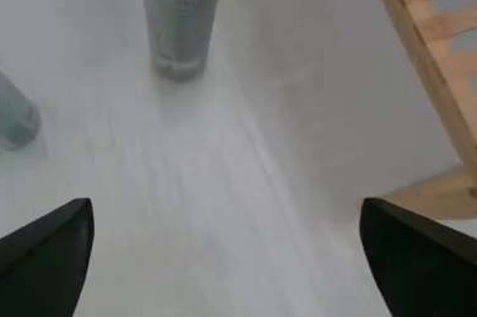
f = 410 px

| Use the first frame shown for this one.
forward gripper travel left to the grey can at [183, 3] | 198 mm |
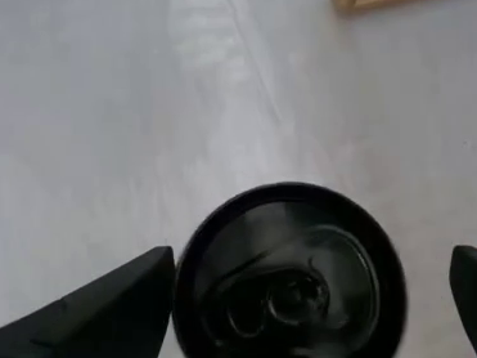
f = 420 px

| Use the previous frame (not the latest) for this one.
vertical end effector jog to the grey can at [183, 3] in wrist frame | up by 55 mm |
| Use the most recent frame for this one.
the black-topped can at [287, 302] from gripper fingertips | 11 mm |
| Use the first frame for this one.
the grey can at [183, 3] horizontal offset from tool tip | left by 17 mm |
